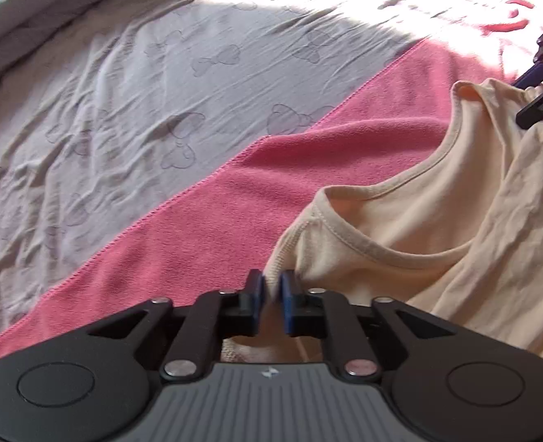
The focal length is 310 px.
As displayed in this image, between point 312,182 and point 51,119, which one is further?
point 51,119

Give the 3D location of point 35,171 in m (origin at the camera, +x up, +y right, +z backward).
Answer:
(0.048, -0.249, -0.250)

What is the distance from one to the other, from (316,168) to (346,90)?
8.7cm

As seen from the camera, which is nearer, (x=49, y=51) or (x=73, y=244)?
(x=73, y=244)

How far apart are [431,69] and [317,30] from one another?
12.6cm

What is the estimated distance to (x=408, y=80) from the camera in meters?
0.23

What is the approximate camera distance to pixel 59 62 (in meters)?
0.35

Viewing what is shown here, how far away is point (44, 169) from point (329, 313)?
306mm

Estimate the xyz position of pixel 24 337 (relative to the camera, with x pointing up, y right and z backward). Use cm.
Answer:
(-9.6, -19.7, -17.2)

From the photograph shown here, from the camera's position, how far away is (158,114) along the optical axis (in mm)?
251

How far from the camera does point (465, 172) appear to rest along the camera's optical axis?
0.17 metres

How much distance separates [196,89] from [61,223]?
170 millimetres

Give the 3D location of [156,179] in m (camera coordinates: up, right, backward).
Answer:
(0.031, -0.087, -0.219)

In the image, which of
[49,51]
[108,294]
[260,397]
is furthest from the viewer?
[49,51]

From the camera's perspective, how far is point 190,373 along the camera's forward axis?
0.06m

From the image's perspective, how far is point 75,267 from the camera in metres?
0.20

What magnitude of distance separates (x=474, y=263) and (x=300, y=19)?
301 millimetres

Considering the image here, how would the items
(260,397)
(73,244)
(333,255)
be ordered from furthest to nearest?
1. (73,244)
2. (333,255)
3. (260,397)

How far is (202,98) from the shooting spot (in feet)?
0.82

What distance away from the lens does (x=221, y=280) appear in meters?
0.17

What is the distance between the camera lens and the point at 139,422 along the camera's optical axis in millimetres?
46

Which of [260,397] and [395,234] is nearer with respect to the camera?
[260,397]

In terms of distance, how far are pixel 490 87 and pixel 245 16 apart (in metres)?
0.28
